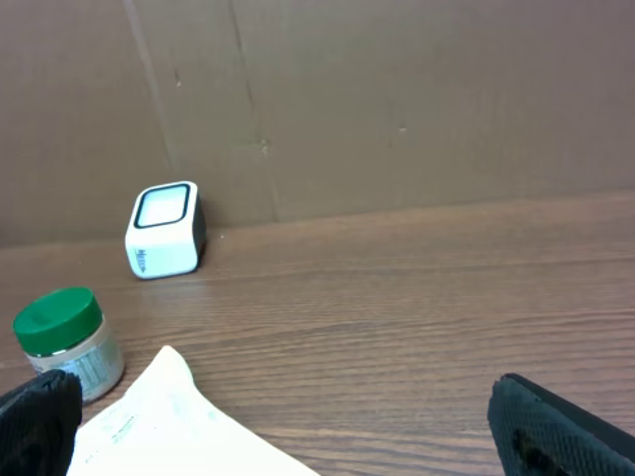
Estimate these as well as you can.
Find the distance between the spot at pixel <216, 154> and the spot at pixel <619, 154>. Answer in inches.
21.0
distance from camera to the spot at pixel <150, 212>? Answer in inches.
22.1
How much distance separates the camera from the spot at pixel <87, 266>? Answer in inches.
24.4
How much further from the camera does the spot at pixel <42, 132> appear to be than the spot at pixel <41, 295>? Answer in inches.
3.7
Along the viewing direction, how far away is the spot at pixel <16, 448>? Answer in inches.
2.8
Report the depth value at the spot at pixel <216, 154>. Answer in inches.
24.7
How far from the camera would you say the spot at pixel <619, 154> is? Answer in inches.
22.0
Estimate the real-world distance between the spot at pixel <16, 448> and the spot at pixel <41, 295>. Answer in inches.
23.0
